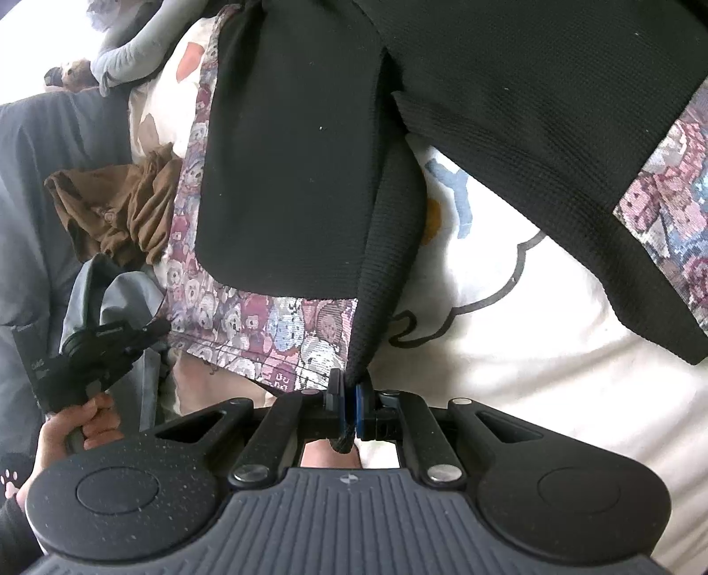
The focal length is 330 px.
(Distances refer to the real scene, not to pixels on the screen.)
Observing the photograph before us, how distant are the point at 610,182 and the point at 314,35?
247mm

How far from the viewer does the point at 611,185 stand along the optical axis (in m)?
0.10

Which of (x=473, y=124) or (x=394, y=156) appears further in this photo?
(x=394, y=156)

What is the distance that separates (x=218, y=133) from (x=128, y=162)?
38.4cm

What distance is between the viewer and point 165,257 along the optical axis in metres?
0.40

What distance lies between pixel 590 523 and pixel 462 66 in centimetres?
19.2

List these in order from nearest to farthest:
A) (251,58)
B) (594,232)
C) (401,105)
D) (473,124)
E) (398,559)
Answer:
(398,559), (594,232), (473,124), (401,105), (251,58)

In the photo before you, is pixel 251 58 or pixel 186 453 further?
pixel 251 58

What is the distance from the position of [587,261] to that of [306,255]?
0.17m

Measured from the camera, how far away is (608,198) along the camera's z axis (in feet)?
0.32

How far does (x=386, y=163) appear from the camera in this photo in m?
0.16

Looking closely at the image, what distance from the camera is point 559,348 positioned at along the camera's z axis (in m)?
0.12

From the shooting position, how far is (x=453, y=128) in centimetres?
13.9

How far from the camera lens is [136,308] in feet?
1.31

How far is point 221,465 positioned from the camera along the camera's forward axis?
2.47 inches

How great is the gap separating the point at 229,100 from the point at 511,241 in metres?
0.32

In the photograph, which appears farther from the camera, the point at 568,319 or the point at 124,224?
the point at 124,224

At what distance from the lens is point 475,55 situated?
130mm

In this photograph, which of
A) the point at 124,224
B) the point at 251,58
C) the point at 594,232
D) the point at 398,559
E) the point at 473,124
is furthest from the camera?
the point at 124,224

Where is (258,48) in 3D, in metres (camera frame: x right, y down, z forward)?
(-0.103, -0.275, 0.269)

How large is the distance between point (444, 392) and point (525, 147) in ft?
0.40

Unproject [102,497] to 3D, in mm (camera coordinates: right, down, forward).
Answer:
(-46, 36, 38)

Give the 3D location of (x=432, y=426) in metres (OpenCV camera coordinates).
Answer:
(0.020, 0.032, 0.077)
